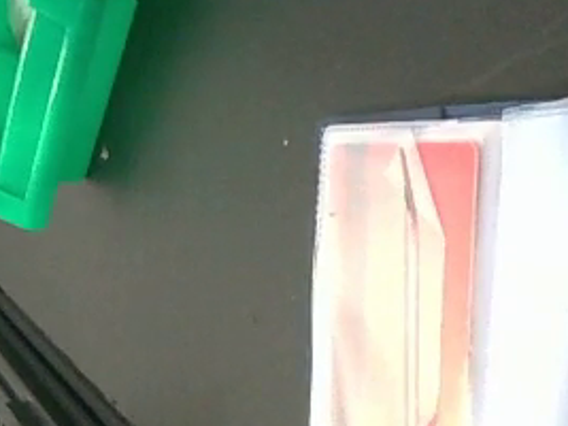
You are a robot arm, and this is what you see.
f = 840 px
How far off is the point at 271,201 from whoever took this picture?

approx. 279 millimeters

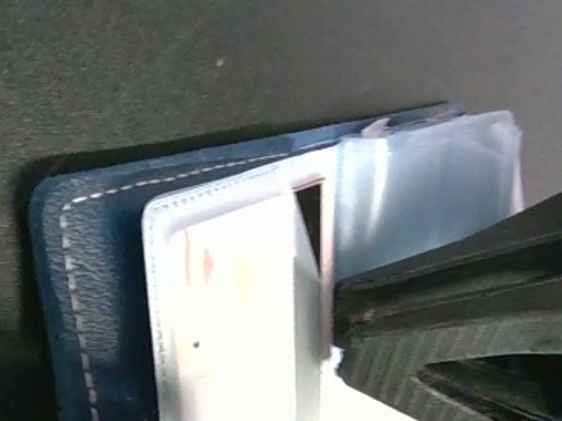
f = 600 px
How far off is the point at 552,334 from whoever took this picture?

approx. 119 millimeters

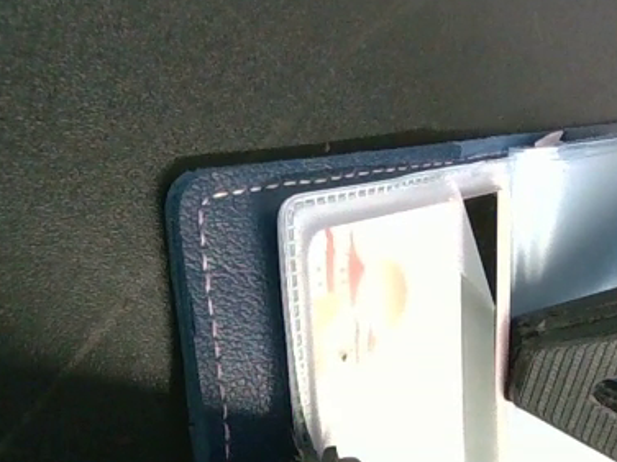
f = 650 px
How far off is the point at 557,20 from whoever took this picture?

approx. 149 millimeters

